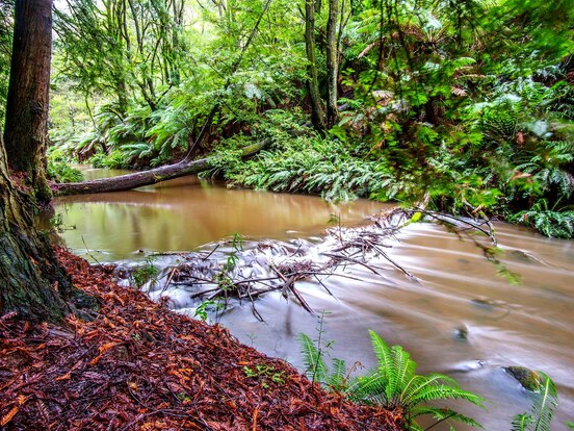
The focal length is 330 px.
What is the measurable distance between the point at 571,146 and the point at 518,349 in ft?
7.55

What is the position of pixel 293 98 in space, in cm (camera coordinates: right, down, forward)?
(29, -474, 1328)

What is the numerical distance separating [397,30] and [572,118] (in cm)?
722

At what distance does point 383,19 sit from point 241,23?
10207mm

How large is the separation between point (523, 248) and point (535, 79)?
16.2 feet

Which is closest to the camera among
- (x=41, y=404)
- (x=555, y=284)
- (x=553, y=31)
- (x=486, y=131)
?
(x=553, y=31)

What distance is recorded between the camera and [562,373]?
2240 mm

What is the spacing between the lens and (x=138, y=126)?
16.2m

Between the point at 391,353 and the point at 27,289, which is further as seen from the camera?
the point at 391,353

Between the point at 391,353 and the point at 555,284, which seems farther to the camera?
the point at 555,284

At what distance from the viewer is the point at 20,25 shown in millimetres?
4998

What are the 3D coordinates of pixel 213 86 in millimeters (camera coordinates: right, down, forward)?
(-2169, -3825, 9868)

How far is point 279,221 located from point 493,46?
5568mm

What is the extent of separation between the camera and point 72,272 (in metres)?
2.48

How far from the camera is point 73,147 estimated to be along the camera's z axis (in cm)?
2038

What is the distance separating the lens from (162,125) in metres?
12.1

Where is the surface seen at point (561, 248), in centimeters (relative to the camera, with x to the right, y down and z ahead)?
(406, 48, 468)

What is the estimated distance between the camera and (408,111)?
1.25 metres

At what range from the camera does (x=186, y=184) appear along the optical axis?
37.5 ft

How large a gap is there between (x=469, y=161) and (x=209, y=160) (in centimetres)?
1013

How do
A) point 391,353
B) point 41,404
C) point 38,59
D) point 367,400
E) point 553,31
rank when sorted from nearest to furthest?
point 553,31
point 41,404
point 367,400
point 391,353
point 38,59

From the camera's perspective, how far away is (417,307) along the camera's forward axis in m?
3.18
